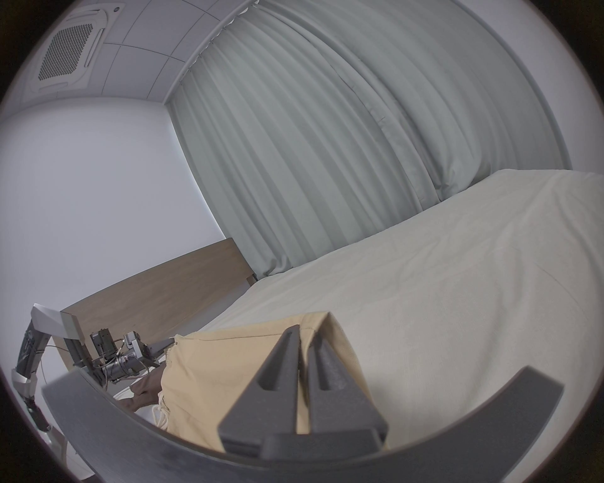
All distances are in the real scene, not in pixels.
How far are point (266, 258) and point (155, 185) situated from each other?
114.8 cm

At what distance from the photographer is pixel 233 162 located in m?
1.184

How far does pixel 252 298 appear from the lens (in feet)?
3.163

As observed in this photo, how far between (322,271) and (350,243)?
34.6 centimetres

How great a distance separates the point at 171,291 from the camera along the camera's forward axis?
84.9 cm

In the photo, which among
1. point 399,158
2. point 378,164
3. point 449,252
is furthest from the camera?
point 378,164

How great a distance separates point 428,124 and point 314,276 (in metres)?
1.038

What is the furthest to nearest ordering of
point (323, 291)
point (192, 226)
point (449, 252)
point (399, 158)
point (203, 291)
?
point (192, 226) > point (203, 291) > point (399, 158) > point (323, 291) > point (449, 252)

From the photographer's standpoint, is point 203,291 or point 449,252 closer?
point 449,252

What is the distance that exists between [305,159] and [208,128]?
1032 millimetres

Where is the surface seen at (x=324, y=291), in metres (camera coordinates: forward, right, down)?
(0.568, 0.082, 0.177)

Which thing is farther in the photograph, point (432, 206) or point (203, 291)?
point (203, 291)

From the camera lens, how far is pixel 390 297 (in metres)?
0.336

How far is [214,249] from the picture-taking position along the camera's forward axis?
1239mm

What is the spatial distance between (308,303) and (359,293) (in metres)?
0.188

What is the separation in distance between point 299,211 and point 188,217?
95.3 centimetres

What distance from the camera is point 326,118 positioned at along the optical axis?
856mm

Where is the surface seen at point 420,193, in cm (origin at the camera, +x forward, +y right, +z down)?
(77.9, 67.8, -27.5)

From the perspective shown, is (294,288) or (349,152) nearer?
(294,288)

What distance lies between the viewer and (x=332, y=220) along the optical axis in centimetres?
105.6

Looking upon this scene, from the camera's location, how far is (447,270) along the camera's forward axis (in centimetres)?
28.5

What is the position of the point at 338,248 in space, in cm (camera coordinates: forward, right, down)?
(111.8, 25.5, 4.2)

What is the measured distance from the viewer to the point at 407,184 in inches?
32.10
